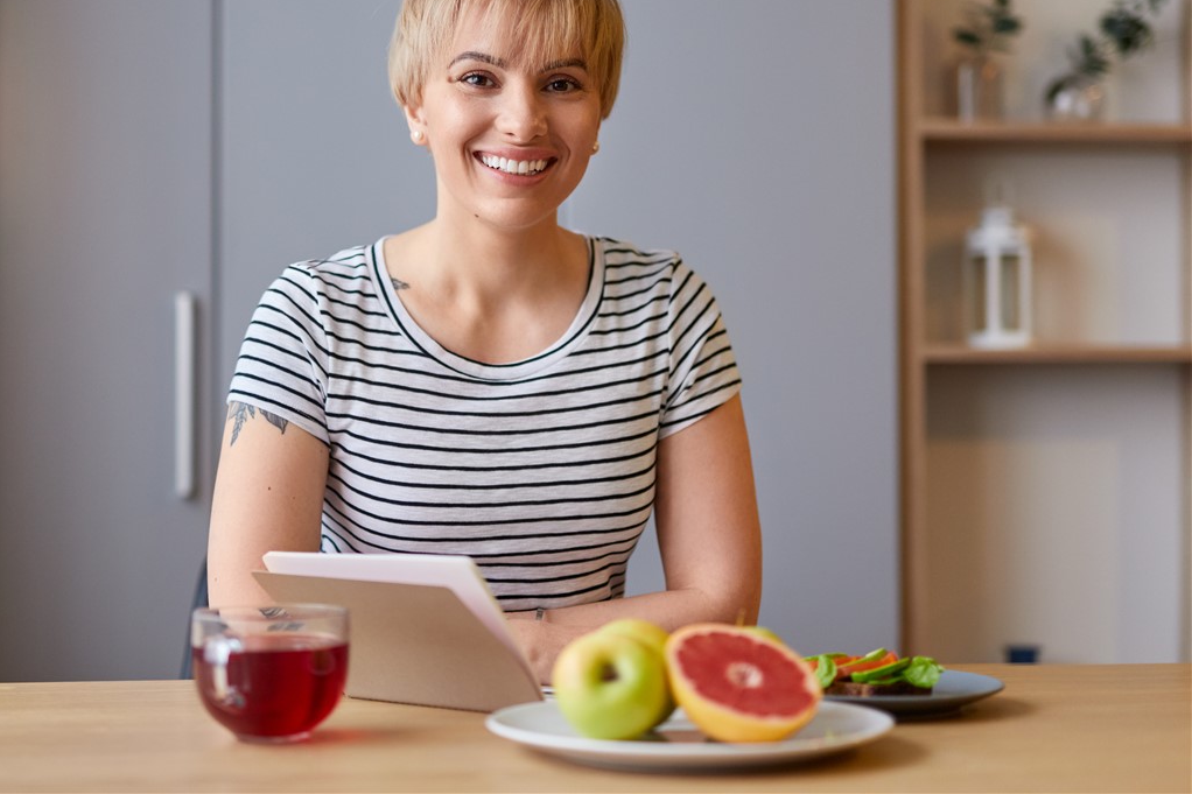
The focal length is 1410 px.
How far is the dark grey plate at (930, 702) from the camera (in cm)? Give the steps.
Opposite edges: (827, 698), (1003, 682)
Real size ≈ 12.1 cm
Apparent size = √((1003 − 827)² + (698 − 682)²) = 177 px
Distance = focal length × real size / apparent size = 1410 × 12.1 / 177 = 96.4 cm
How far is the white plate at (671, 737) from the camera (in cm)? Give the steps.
Opposite edges: (488, 732), (890, 732)
Real size ≈ 22.8 cm
Apparent size = 890 − 488 = 402 px
Distance = focal length × real size / apparent size = 1410 × 22.8 / 402 = 80.0 cm
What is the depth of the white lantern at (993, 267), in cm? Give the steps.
Opposite edges: (998, 203), (998, 348)
Real size ≈ 29.0 cm
Apparent size = 348 − 203 = 145 px
Distance = focal length × real size / apparent size = 1410 × 29.0 / 145 = 282.0 cm
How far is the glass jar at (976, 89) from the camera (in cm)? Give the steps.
Opposite edges: (979, 56), (979, 120)
Real size ≈ 12.9 cm
Apparent size = 120 − 56 = 64 px
Distance = focal length × real size / apparent size = 1410 × 12.9 / 64 = 284.2 cm
